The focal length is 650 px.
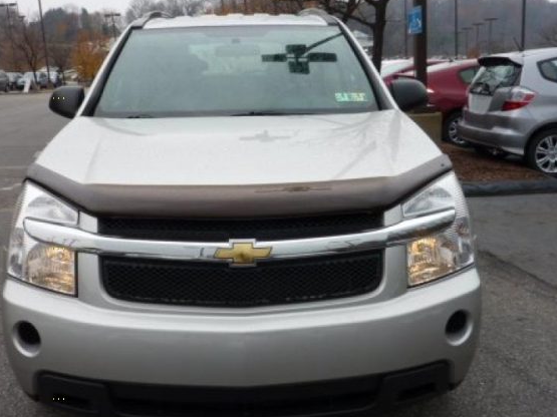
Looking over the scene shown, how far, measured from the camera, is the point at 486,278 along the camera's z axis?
4805 mm

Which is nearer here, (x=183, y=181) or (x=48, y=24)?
(x=183, y=181)

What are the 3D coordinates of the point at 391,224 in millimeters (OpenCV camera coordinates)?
(400, 55, 2311)

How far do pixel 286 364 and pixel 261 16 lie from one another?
3.01 meters

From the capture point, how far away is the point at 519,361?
3.52 metres

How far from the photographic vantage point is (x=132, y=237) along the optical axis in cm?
222

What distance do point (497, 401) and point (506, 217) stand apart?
12.5ft

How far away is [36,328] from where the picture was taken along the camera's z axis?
2235 mm

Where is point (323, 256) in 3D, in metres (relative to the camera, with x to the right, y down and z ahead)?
(0.15, 0.16, 2.24)

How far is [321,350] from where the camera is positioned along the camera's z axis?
217cm

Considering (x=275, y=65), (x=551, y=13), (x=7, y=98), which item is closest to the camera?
(x=275, y=65)

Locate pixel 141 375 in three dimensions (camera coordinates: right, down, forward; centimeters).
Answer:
(-46, 56, 216)

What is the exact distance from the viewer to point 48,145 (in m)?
2.92

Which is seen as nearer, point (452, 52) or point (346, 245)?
point (346, 245)

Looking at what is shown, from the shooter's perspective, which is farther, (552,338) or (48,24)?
(48,24)

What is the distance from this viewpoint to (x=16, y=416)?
9.66 feet

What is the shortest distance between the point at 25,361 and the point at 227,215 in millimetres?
912

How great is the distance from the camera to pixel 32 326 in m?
2.26

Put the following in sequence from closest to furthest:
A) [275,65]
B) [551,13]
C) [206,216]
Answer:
[206,216] < [275,65] < [551,13]

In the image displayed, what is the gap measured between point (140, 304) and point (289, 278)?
0.53 m

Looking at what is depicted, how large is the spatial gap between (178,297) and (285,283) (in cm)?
38

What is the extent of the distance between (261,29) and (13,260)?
2.26 m

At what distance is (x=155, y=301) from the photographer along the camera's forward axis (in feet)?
7.35
